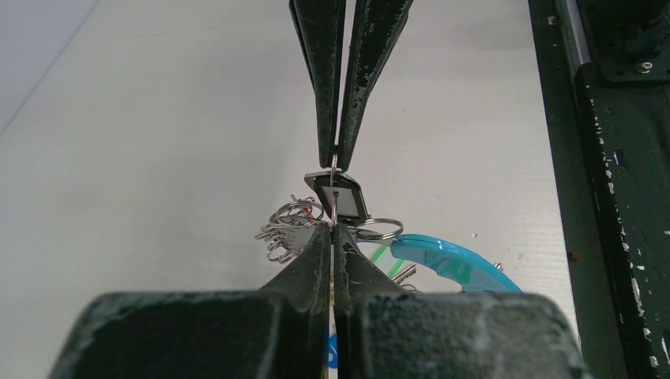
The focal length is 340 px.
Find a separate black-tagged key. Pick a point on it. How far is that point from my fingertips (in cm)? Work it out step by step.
Where the fingertips would meet: pixel (332, 232), depth: about 14.9 cm
Separate black-tagged key: pixel (352, 211), depth: about 14.7 cm
Ahead = object depth - fingertip depth = 14.7 - 14.9 = -0.2 cm
Right of the fingertips: about 0.9 cm
Down from the fingertips: about -0.9 cm
Distance = sqrt(ahead^2 + right^2 + down^2) = sqrt((-0.2)^2 + 0.9^2 + (-0.9)^2) = 1.3 cm
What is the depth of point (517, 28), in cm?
39.5
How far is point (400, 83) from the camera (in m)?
0.388
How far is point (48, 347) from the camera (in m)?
0.320
